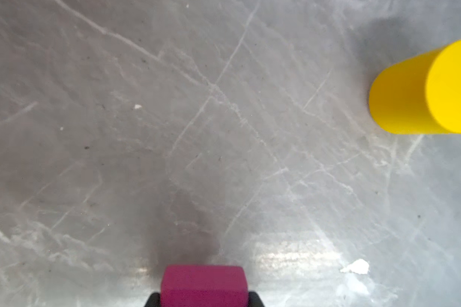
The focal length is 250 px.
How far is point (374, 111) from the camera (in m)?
0.113
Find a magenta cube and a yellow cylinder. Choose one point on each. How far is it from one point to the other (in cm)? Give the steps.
Magenta cube: at (204, 292), depth ≈ 8.4 cm
Yellow cylinder: at (444, 91), depth ≈ 8.5 cm
Gap across the image ≈ 10.3 cm
Depth gap = 8.5 - 8.4 = 0.1 cm
Straight-line distance = √(gap across the image² + depth gap²) = √(10.3² + 0.1²) = 10.3 cm
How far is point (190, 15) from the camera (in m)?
0.112
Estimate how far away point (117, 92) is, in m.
0.115
